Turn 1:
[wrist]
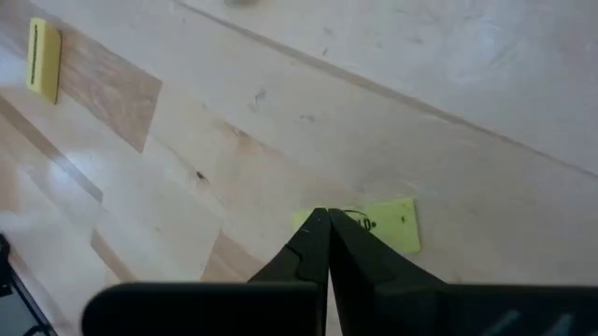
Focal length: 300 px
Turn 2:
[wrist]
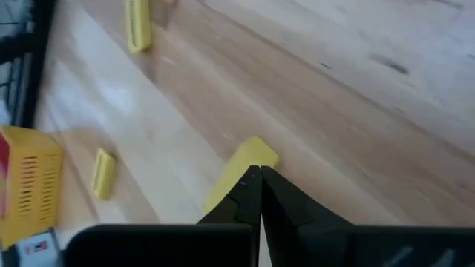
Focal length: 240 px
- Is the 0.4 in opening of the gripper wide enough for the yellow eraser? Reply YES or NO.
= NO
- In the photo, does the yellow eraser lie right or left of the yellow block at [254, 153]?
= left
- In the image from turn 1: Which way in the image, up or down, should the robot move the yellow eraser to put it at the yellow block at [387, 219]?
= down
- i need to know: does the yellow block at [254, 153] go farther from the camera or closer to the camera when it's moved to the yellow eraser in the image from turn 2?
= farther
